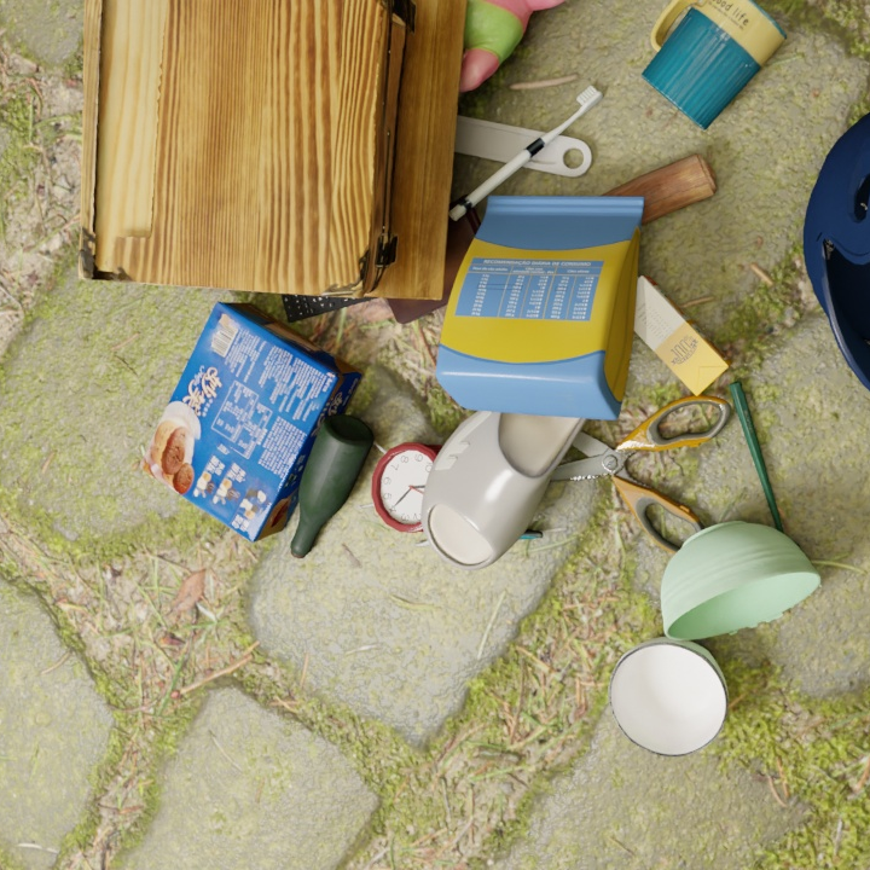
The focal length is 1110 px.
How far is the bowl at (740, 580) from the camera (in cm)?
103.0
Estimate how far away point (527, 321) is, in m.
0.952
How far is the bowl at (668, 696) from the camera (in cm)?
108.8
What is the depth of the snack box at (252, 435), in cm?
116.3
